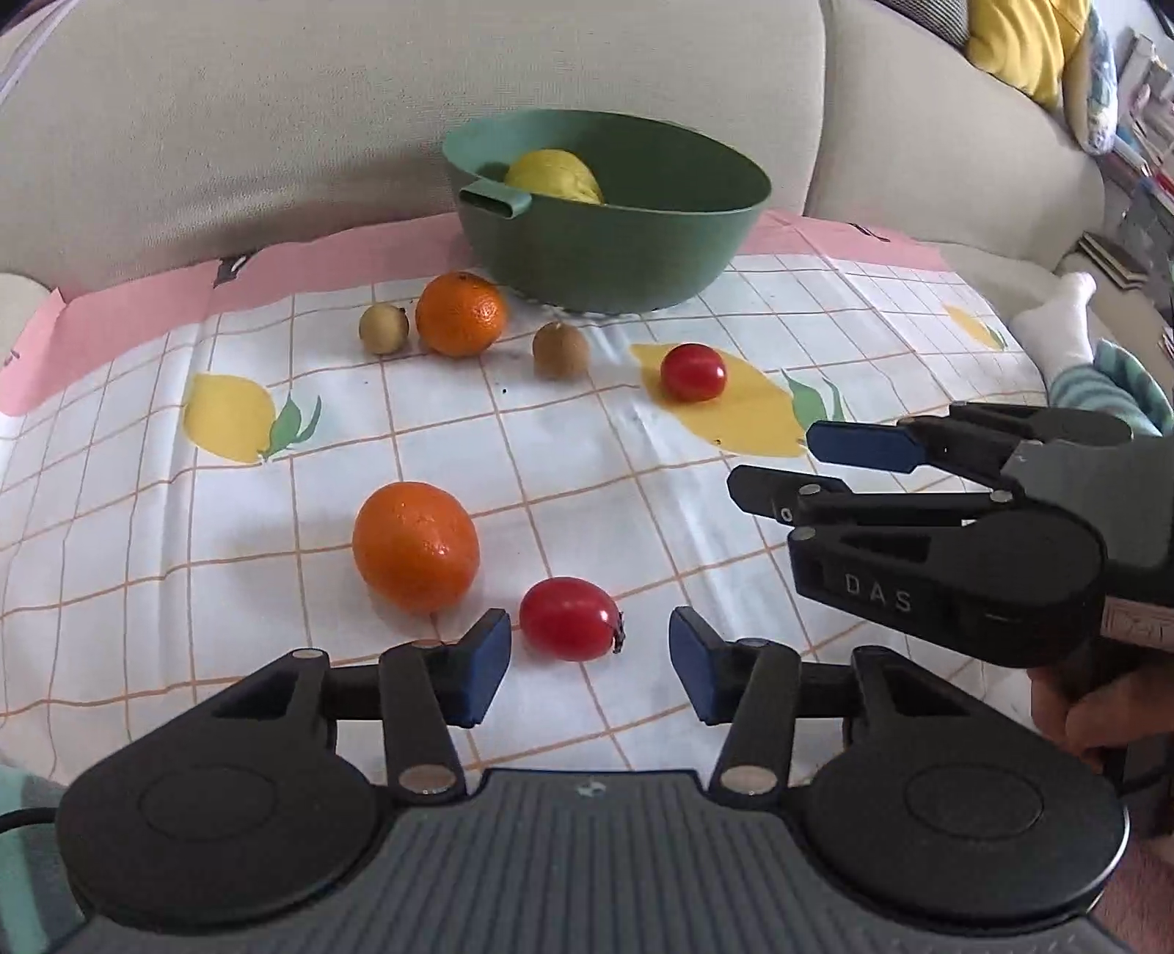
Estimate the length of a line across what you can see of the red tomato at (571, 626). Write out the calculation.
True size ≈ 2.9 cm
Edge pixels: (571, 577), (571, 660)
Size in pixels = 660 - 577 = 83 px
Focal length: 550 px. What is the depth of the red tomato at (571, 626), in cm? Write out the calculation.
Depth = focal length × true size / size in pixels = 550 × 2.9 / 83 = 19.2 cm
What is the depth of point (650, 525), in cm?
22.9
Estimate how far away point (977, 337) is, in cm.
38.4
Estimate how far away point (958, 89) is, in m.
0.436
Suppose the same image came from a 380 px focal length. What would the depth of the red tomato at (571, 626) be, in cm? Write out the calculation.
Depth = focal length × true size / size in pixels = 380 × 2.9 / 83 = 13.3 cm
